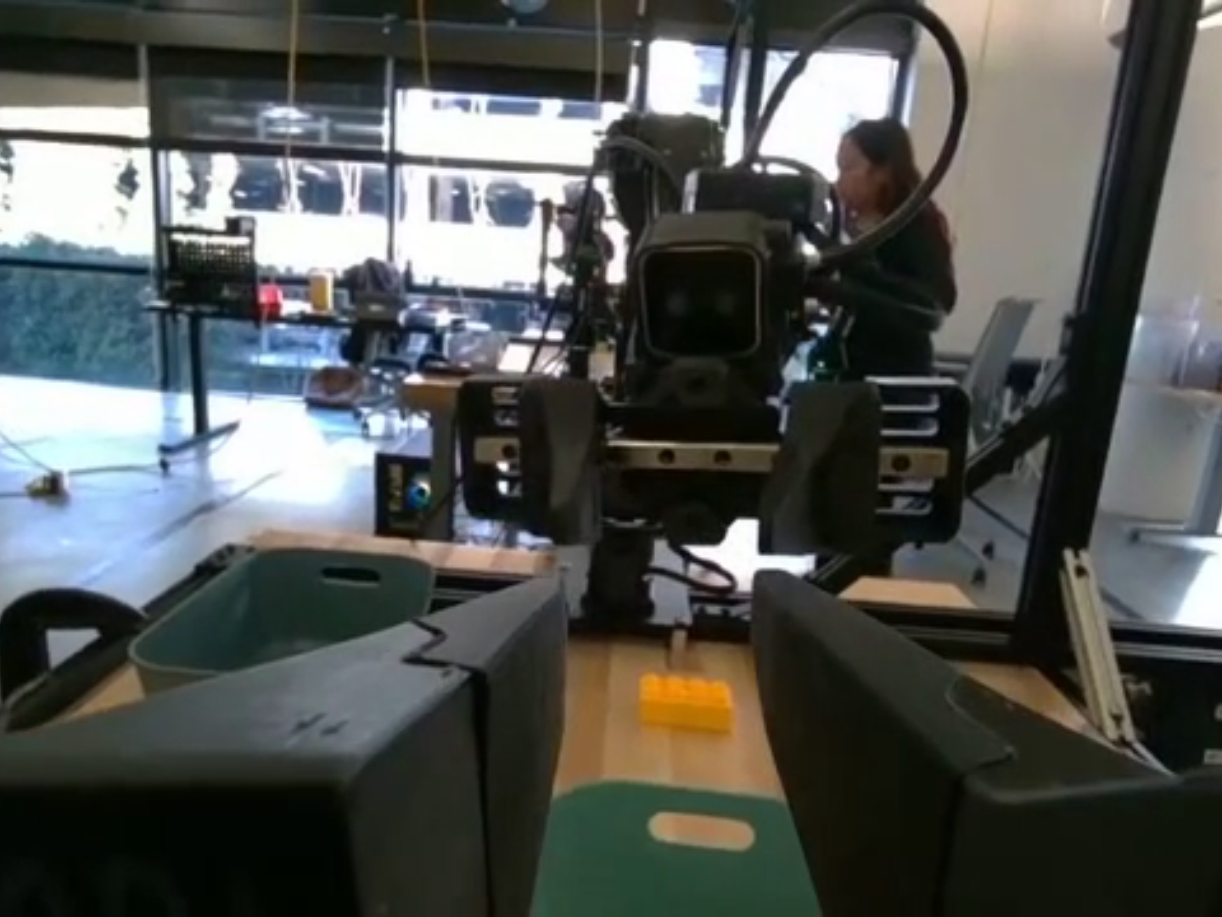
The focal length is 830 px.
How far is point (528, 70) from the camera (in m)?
4.078
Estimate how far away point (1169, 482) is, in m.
3.636
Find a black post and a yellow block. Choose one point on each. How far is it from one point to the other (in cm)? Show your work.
Black post: pixel (1151, 75), depth ≈ 59.3 cm
Yellow block: pixel (683, 701), depth ≈ 58.9 cm
Offset in the image plane ≈ 56.7 cm
Depth offset = 59.3 − 58.9 = 0.4 cm
Total distance = √(offset in the image plane² + depth offset²) = √(56.7² + 0.4²) = 56.7 cm
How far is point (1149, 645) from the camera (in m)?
0.702
